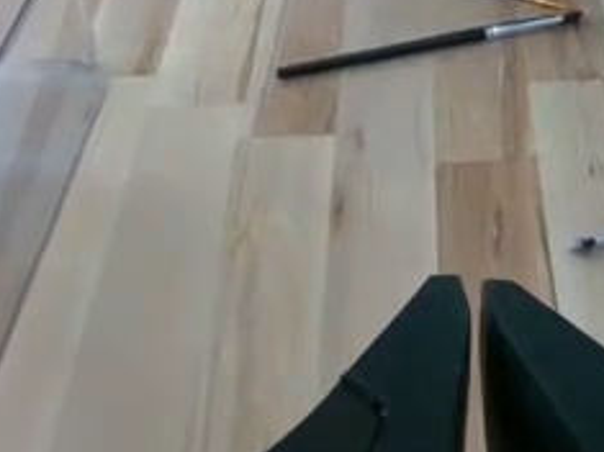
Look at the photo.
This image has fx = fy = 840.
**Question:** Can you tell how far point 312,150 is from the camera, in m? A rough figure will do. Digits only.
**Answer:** 0.37

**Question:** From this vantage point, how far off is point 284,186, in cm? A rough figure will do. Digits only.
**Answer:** 36

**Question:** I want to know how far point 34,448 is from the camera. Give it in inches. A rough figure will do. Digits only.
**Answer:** 12

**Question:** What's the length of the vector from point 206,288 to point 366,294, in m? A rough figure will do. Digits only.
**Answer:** 0.06

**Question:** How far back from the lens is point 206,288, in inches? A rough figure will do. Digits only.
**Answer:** 13

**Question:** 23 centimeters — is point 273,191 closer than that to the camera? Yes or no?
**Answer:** No.

